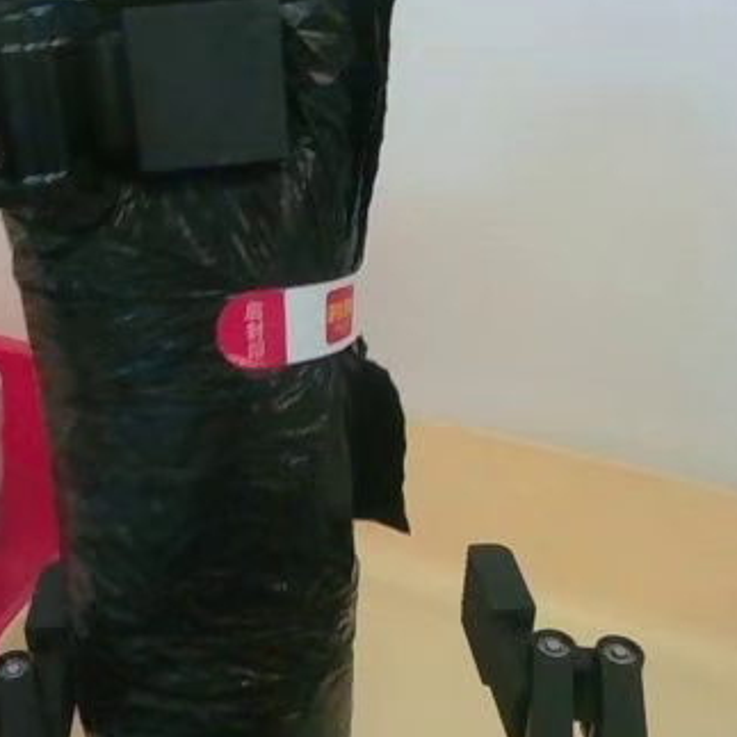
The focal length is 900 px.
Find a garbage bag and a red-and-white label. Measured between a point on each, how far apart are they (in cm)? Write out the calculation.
Garbage bag: at (213, 480), depth ≈ 12.1 cm
Red-and-white label: at (279, 327), depth ≈ 11.5 cm
Difference across the image ≈ 2.2 cm
Depth difference = 12.1 − 11.5 = 0.6 cm
Total distance = √(difference across the image² + depth difference²) = √(2.2² + 0.6²) = 2.3 cm
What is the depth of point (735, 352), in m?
0.424
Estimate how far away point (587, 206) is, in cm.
41.7
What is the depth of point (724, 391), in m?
0.434
